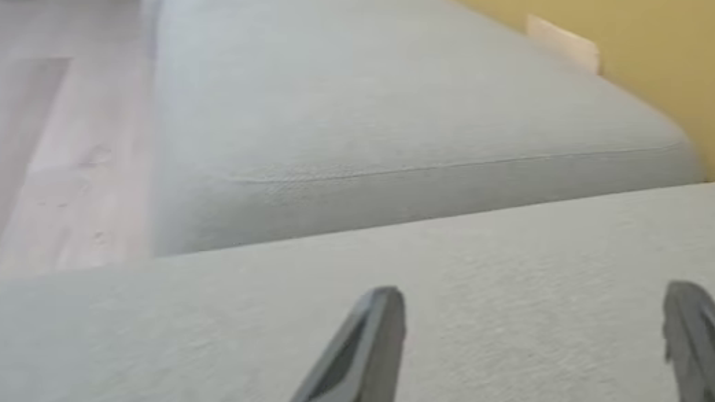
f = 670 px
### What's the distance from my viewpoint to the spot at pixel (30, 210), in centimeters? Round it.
134 centimeters

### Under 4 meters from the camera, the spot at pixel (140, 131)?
yes

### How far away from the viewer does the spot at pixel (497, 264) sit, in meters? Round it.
0.36 meters

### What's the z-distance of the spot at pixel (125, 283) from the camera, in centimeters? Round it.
37 centimeters

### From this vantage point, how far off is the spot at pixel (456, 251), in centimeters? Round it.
38 centimeters

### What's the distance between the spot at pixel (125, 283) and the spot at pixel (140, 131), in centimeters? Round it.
141 centimeters

